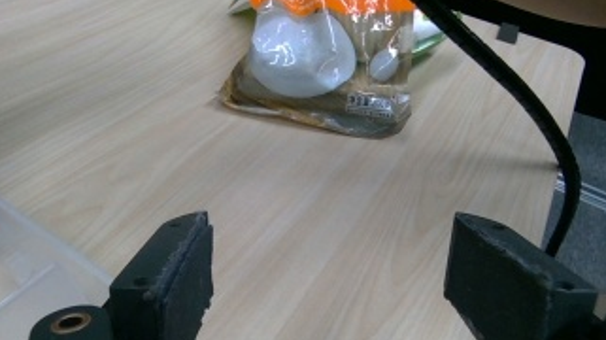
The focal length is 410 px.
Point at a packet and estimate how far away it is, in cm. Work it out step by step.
Position in the image: (318, 76)
Endpoints: (243, 58), (409, 64)
Size in the image = sqrt((409 - 243)^2 + (64 - 58)^2) = 166 px
Real size: about 12.6 cm
Distance = focal length * real size / size in the image = 410 * 12.6 / 166 = 31.1 cm
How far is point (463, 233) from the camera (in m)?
0.096
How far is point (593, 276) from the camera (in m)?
1.056
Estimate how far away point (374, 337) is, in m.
0.205
